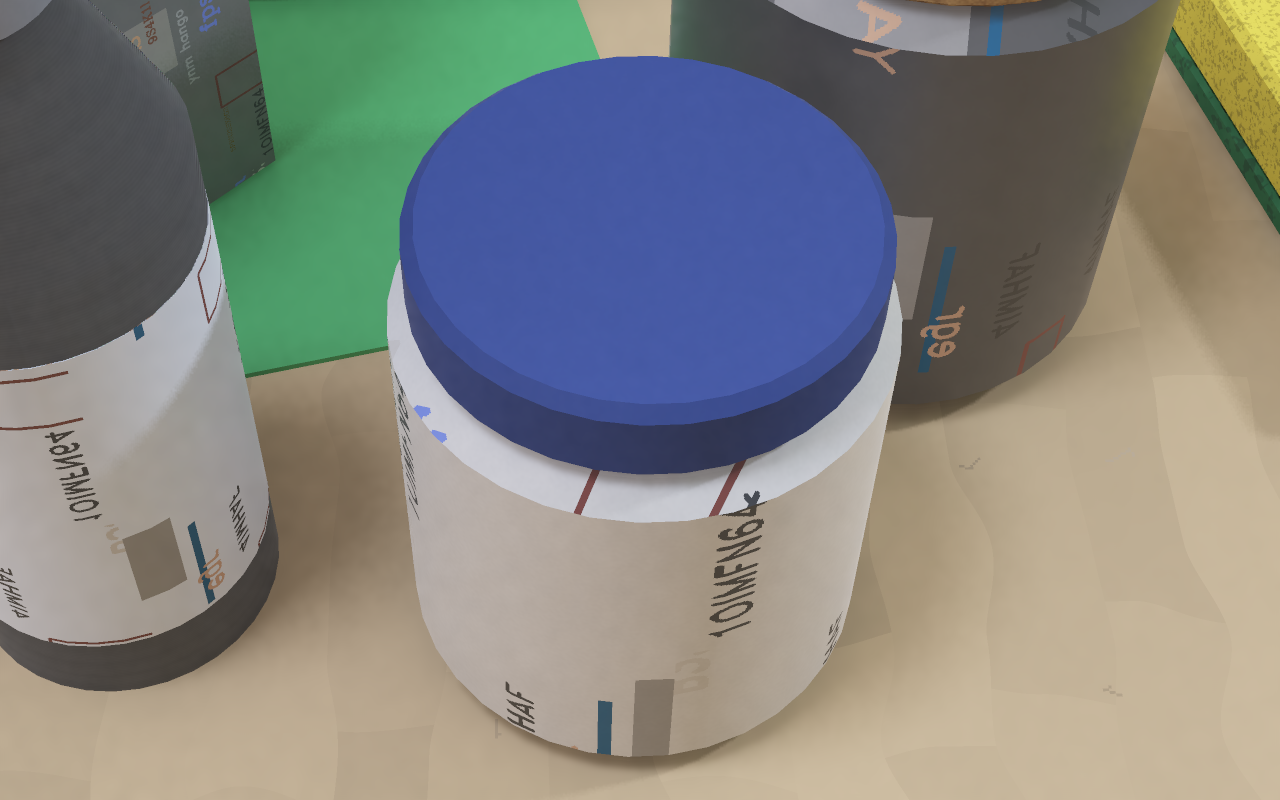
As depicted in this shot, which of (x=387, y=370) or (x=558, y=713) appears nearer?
(x=558, y=713)

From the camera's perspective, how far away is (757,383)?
0.861 feet

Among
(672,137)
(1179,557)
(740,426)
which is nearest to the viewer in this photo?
(740,426)

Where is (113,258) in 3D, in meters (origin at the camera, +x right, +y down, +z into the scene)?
(-0.069, -0.019, 0.263)

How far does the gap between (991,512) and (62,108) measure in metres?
0.187

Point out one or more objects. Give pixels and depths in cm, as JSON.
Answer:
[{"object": "jar", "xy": [641, 397], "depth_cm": 26.1}]

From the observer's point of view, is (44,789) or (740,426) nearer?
(740,426)

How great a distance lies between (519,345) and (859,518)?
0.234ft

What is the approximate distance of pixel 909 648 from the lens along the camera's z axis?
34.7cm

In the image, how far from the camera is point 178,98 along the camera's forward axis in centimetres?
27.9

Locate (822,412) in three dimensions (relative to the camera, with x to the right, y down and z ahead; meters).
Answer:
(0.025, 0.002, 0.274)

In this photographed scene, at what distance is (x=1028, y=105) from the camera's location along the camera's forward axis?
313 millimetres

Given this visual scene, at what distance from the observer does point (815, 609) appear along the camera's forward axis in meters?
0.313

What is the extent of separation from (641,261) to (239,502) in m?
0.089

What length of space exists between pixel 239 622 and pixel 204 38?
0.112 meters

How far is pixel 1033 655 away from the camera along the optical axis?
1.139 feet

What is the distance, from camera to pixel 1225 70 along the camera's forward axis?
16.43 inches

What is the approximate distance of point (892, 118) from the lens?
31.4 centimetres
